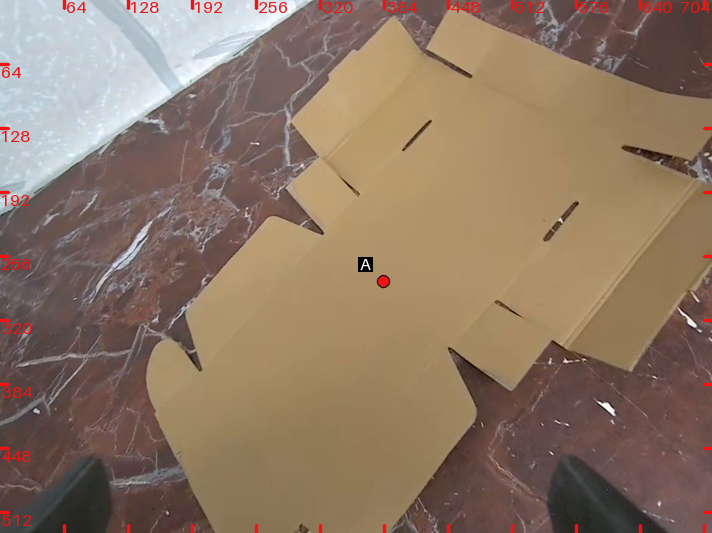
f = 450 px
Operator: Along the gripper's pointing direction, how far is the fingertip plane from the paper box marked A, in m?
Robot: 0.25 m.
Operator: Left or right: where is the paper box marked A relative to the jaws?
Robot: Right.
